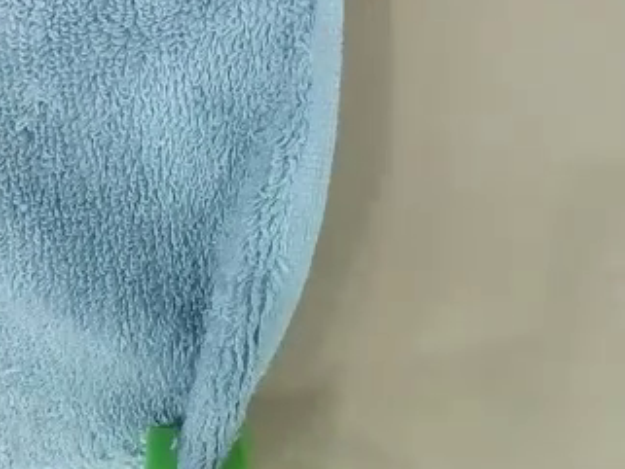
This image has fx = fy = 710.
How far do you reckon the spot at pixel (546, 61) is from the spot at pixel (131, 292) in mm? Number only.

97

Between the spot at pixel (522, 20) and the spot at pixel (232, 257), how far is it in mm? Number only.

76

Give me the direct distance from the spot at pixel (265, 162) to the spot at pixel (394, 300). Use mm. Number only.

42

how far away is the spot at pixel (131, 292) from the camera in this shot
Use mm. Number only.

136

